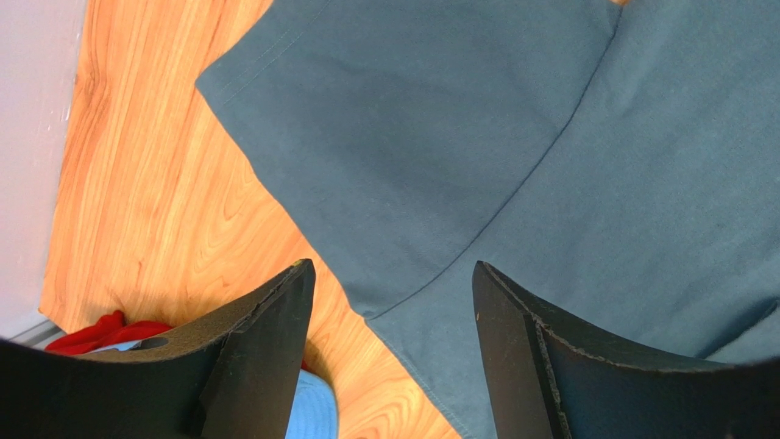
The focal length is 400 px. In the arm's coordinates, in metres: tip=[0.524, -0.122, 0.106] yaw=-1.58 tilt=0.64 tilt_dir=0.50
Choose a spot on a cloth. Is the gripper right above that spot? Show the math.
Cloth: at (109, 333)
Spot straight below the gripper: (447, 209)
Gap right in the picture ≈ -0.281 m
Gap up in the picture ≈ -0.133 m
Picture right, in the arm's axes = (cos(yaw), sin(yaw)) = (cos(-1.58), sin(-1.58)) = (-0.009, -1.000)
Picture up, in the arm's axes = (-sin(yaw), cos(yaw)) = (1.000, -0.009)
Move = gap right · picture right + gap up · picture up = -0.281 · (-0.009, -1.000) + (-0.133) · (1.000, -0.009) = (-0.130, 0.282) m
New position = tip + move = (0.524, -0.122) + (-0.130, 0.282) = (0.394, 0.160) m
Distance to move = √((-0.130)² + 0.282²) = 0.311 m
Lined up (within 0.02 m)? 0.311 ≥ 0.02, so no
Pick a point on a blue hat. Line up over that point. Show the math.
Blue hat: at (307, 415)
Spot straight below the gripper: (447, 209)
Gap right in the picture ≈ -0.106 m
Gap up in the picture ≈ -0.186 m
Picture right, in the arm's axes = (cos(yaw), sin(yaw)) = (cos(-1.58), sin(-1.58)) = (-0.009, -1.000)
Picture up, in the arm's axes = (-sin(yaw), cos(yaw)) = (1.000, -0.009)
Move = gap right · picture right + gap up · picture up = -0.106 · (-0.009, -1.000) + (-0.186) · (1.000, -0.009) = (-0.185, 0.108) m
New position = tip + move = (0.524, -0.122) + (-0.185, 0.108) = (0.339, -0.014) m
Distance to move = √((-0.185)² + 0.108²) = 0.214 m
Lined up before moving (within 0.02 m)? 0.214 ≥ 0.02, so no
